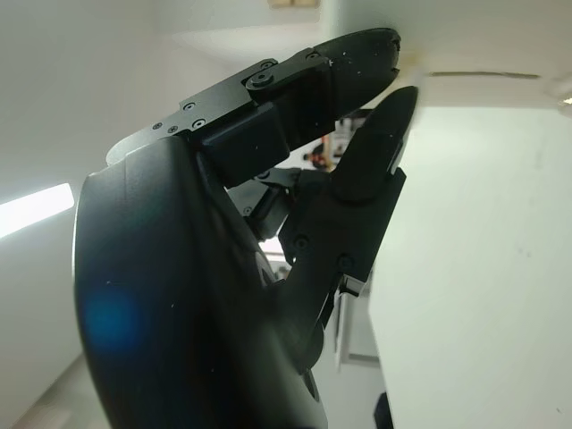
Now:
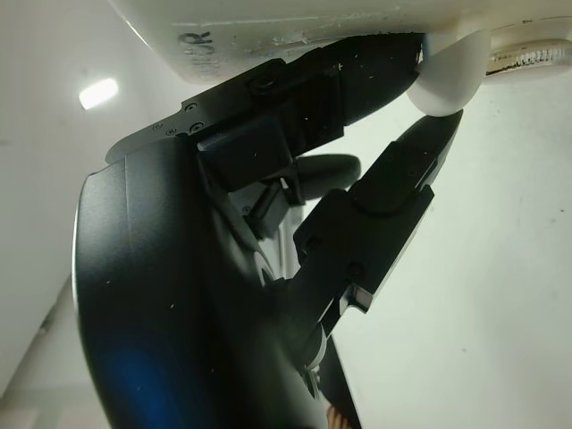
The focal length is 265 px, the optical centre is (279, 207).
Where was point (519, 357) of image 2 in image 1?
out of view
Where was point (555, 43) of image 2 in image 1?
out of view
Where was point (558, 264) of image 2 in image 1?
out of view
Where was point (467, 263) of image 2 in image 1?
out of view
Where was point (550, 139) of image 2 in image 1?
out of view
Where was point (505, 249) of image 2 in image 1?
out of view
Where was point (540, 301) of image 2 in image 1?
out of view
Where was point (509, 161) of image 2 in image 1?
out of view
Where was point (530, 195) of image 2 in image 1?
out of view
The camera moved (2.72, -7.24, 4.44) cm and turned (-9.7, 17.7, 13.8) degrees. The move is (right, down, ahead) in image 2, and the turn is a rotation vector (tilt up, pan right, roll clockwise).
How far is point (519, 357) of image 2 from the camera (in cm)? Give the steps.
Same point in image 1: out of view, so can't triangulate
Estimated depth ≈ 15.4 cm
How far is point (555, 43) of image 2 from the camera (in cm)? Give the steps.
Same point in image 1: out of view, so can't triangulate
Estimated depth ≈ 6.8 cm
